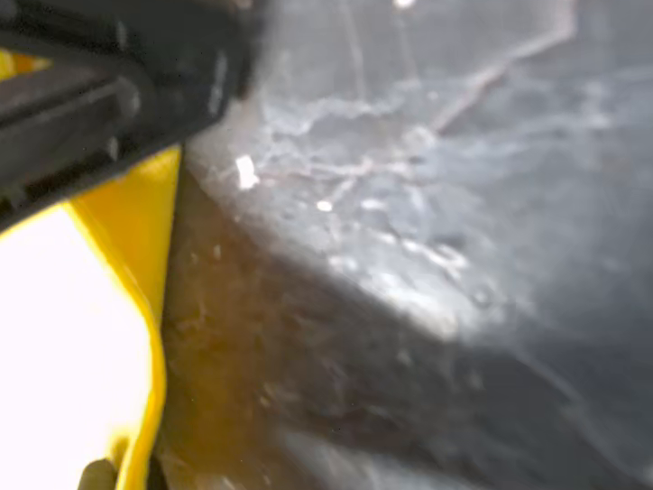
Distance of pixel 227,434 from the lens?
[a] 10.6 inches
[b] 6.7 inches
[c] 4.2 inches
c
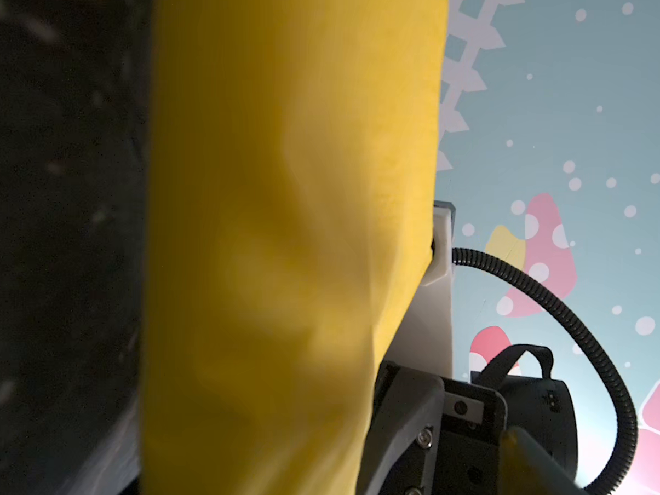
Distance of pixel 476,211 from the lens?
[a] 11.2 inches
[b] 22.9 inches
b
